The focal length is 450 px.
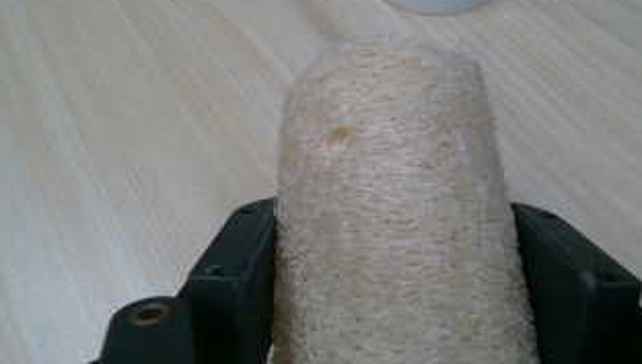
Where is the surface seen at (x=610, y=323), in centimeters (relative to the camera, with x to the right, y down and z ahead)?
(4.3, 2.1, 6.3)

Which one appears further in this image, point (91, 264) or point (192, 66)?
point (192, 66)

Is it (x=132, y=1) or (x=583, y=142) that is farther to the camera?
(x=132, y=1)

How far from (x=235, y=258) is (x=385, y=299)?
0.025 meters

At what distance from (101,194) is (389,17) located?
0.455ft

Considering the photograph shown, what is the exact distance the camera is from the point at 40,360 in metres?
0.139

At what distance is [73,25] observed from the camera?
0.681 ft

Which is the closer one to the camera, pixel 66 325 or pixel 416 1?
pixel 66 325

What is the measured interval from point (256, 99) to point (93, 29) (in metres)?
0.086

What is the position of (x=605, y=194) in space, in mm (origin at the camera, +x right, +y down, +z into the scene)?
(102, 4, 153)

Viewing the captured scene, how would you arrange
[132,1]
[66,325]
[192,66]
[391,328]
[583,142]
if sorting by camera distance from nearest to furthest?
[391,328] → [66,325] → [583,142] → [192,66] → [132,1]

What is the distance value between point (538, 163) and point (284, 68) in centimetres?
10.7

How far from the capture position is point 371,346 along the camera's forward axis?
67mm

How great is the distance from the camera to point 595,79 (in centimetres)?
17.8

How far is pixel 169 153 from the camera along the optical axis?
172 mm

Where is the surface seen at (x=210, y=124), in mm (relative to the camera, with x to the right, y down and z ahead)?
(-42, -22, 177)

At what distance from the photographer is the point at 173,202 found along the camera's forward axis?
0.162m

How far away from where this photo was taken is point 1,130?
0.182 meters

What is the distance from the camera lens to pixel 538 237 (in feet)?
0.257

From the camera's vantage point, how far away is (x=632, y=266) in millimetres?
140

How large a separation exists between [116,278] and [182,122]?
6.4 cm

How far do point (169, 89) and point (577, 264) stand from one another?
0.165m

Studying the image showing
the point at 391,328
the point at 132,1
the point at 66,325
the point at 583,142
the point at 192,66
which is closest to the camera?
the point at 391,328
